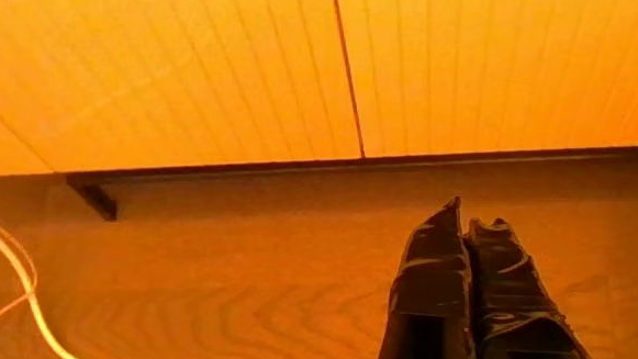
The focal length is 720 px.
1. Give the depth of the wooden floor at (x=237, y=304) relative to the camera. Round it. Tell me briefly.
Somewhere near 80 centimeters.
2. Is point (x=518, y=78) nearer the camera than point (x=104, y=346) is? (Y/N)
Y.
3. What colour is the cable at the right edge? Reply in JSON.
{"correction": "The cable is at the left edge, not the right.", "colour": "pale yellow or white"}
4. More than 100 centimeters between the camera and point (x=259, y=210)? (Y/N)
N.
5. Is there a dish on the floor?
No, there is no dish on the floor.
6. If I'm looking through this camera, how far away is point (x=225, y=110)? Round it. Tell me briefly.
Looks like 64 centimeters.
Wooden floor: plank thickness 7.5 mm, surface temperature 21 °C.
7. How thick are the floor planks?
The floor planks are 7.5 mm thick.
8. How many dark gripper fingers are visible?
Two fingers
